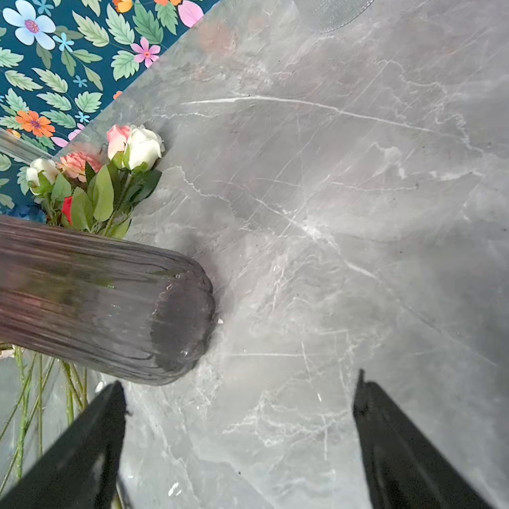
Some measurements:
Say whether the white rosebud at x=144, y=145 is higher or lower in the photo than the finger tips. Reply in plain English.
The white rosebud at x=144, y=145 is higher in the photo.
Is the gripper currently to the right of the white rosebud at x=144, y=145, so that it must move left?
Yes
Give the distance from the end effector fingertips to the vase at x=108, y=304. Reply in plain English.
Straight-line range from the fingertips to the vase at x=108, y=304: 159 millimeters.
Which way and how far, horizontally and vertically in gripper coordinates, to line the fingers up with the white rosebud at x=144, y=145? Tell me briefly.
Move 114 millimeters to the left and 36 millimeters down.
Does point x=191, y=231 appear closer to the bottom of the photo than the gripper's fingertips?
No.
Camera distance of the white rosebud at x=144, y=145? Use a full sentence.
The z-distance from the camera to the white rosebud at x=144, y=145 is 426 millimeters.
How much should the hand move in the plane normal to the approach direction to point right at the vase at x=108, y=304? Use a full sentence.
It's 86 millimeters to the left and 69 millimeters down in the gripper's frame.
